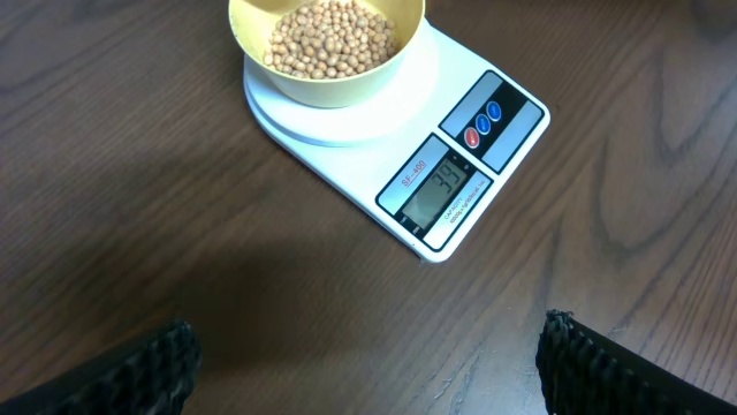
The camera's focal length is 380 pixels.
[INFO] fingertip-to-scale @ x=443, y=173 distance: 7.1 inches.
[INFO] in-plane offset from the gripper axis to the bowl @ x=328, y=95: 1.0 inches left and 1.3 inches up.
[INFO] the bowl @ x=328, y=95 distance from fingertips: 6.6 inches.
